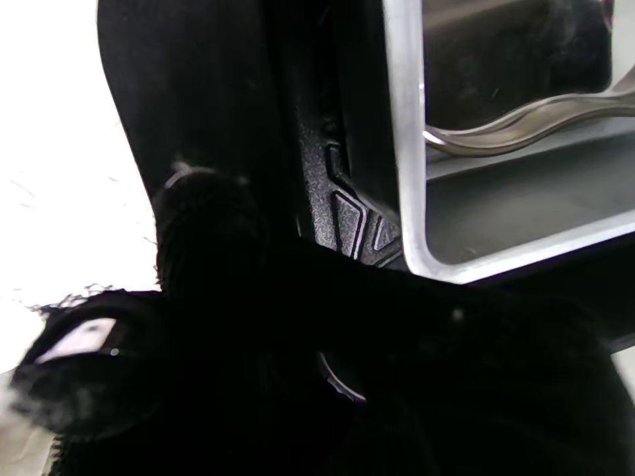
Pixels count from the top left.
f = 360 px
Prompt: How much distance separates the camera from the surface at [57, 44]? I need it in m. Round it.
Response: 0.24 m

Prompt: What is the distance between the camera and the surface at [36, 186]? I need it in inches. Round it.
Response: 12 in

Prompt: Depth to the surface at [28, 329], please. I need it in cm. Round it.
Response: 42 cm

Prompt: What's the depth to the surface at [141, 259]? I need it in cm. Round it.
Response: 41 cm

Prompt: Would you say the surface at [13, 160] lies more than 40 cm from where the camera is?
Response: no

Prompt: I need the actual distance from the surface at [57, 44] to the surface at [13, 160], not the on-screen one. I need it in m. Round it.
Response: 0.10 m

